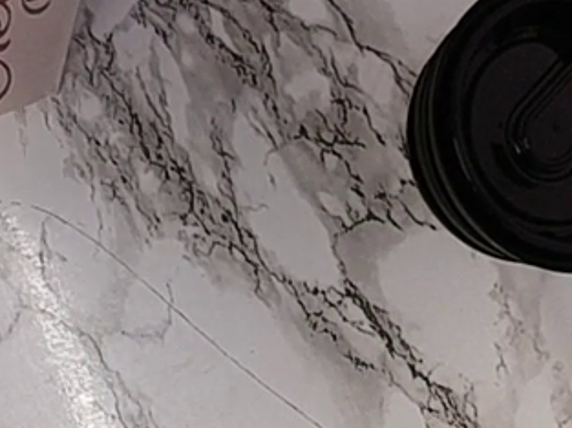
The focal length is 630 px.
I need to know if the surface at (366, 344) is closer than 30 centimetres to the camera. yes
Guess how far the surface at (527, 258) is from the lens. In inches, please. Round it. 7 inches
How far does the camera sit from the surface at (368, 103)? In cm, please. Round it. 24 centimetres
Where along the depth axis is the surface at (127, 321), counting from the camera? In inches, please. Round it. 10 inches
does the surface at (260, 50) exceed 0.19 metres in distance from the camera yes
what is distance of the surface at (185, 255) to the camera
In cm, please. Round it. 25 centimetres
